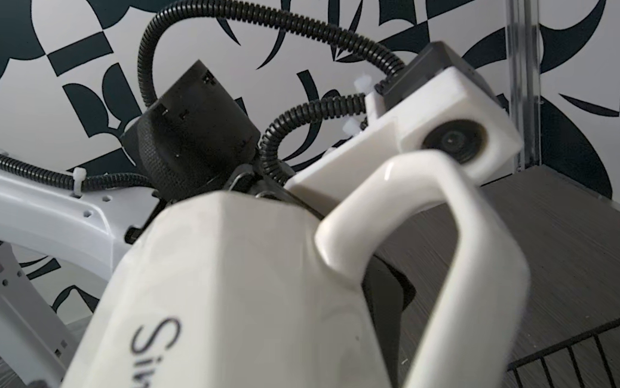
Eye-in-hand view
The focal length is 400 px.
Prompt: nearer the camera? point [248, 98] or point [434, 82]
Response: Point [434, 82]

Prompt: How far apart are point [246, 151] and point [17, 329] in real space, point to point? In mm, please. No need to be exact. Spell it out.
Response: Two hundred ninety-seven millimetres

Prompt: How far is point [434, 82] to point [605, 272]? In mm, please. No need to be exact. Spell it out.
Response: Five hundred sixty-seven millimetres

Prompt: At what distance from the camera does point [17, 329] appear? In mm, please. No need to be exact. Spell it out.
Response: Three hundred forty-two millimetres

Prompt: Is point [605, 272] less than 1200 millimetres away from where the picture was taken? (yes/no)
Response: Yes

